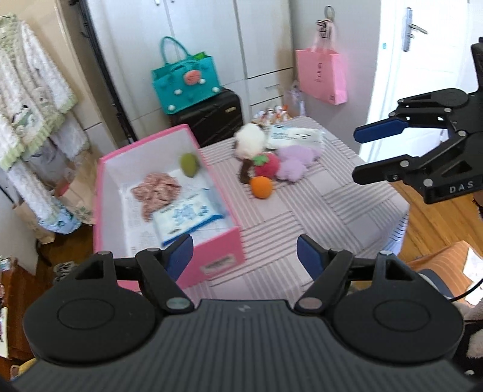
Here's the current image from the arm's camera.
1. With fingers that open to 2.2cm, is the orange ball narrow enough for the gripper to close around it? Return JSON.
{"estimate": false}
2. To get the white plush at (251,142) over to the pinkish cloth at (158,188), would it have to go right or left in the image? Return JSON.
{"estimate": "left"}
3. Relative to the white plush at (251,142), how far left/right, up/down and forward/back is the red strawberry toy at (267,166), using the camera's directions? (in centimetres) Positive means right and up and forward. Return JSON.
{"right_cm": 3.1, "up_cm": -5.5, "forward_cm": -3.9}
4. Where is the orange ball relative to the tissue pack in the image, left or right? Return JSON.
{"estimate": "right"}
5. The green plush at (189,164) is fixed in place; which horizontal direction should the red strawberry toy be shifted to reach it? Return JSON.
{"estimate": "left"}
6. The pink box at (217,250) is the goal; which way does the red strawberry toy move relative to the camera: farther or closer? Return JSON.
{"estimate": "closer"}
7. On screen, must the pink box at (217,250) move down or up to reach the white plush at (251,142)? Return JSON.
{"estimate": "up"}
